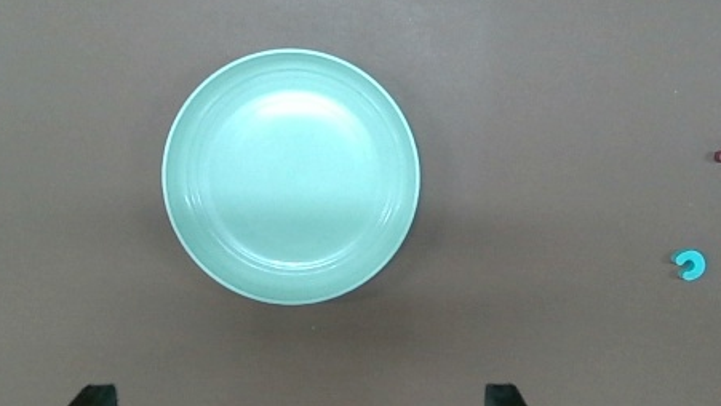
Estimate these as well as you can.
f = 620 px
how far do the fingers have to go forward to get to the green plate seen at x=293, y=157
335mm
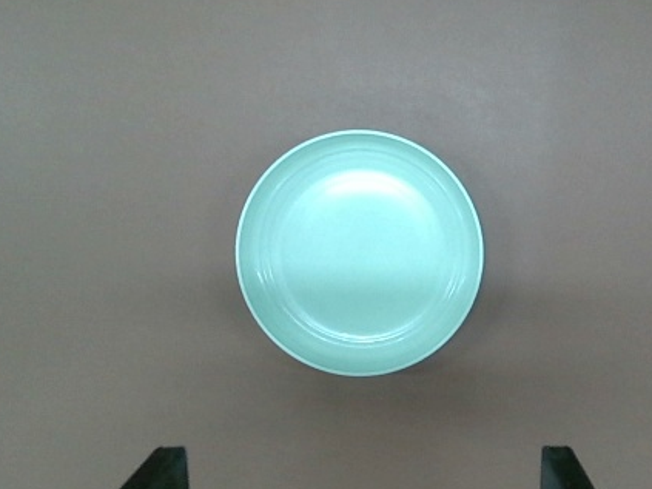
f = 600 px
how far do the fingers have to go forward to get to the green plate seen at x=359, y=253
337mm
